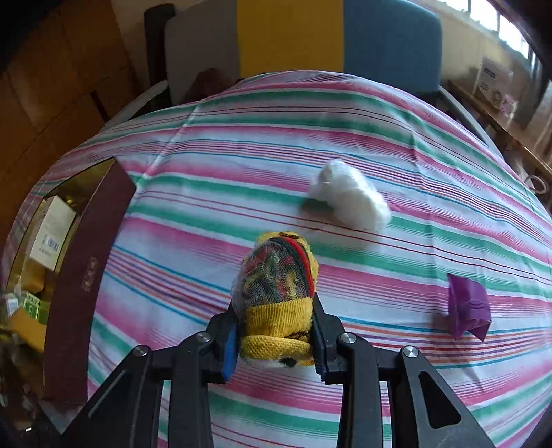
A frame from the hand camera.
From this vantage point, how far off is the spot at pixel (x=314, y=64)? The spot at pixel (x=314, y=64) sits about 539 mm away.
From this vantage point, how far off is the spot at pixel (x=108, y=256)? The spot at pixel (x=108, y=256) sits about 177 mm away.
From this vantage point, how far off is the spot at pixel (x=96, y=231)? The spot at pixel (x=96, y=231) sits about 159 mm away.
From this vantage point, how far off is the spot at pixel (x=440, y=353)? The spot at pixel (x=440, y=353) sits about 113 mm away.
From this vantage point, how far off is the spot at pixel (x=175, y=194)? The spot at pixel (x=175, y=194) sits about 213 mm away.
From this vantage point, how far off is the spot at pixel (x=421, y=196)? The spot at pixel (x=421, y=196) sits about 190 mm away.
